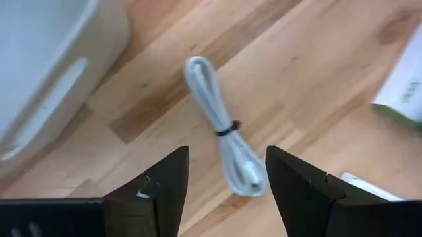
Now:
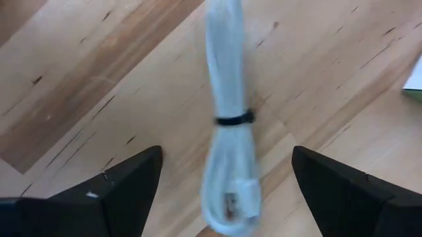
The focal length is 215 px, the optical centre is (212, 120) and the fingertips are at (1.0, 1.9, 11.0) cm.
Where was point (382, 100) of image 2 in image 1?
[358, 111]
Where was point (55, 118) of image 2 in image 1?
[151, 110]
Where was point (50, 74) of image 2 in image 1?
[152, 83]
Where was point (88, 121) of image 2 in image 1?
[173, 112]
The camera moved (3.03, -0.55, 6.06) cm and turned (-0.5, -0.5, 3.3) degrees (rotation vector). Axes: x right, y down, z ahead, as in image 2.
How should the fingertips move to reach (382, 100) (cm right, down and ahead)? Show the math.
Same point in image 1: (358, 111)
Lens distortion: small
Corrected for the turn = (358, 111) rotated by (0.5, 0.5, -3.3) degrees = (360, 101)
Shift in x = 360 - 382 = -22 px
Pixels from centre = 360 - 212 = 148 px
Depth = (focal length * move right - pixels from centre * move ahead) / shift = (215 * 3.03 - 148 * 6.06) / (-22) = (651.45 - 896.88) / (-22) = -245.43 / (-22) = 11.2 cm
Right of the camera ~ 9.0 cm
Down from the camera ~ -1.1 cm
Offset = (right, down, depth) - fingertips = (9.0, -1.1, 11.2) - (1.0, 1.9, 11.0) = (8.0, -3.0, 0.2) cm
Between the fingers? no
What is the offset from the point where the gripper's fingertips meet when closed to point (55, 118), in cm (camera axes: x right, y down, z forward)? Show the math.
Same point in image 1: (151, 110)
Lens distortion: small
Corrected for the turn = (151, 110) rotated by (0.5, 0.5, -3.3) degrees = (152, 112)
Shift in x = 152 - 55 = 97 px
Pixels from centre = 152 - 212 = -60 px
Depth = (focal length * move right - pixels from centre * move ahead) / shift = (215 * 3.03 - (-60) * 6.06) / 97 = (651.45 - (-363.6)) / 97 = 1015.05 / 97 = 10.5 cm
Right of the camera = (x - centre x) * depth / focal length = (55 - 212) * 10.5 / 215 = -7.7 cm
Down from the camera = (y - centre y) * depth / focal length = (118 - 120) * 10.5 / 215 = -0.1 cm
Offset = (right, down, depth) - fingertips = (-7.7, -0.1, 10.5) - (1.0, 1.9, 11.0) = (-8.7, -2.0, -0.5) cm
Between the fingers? no
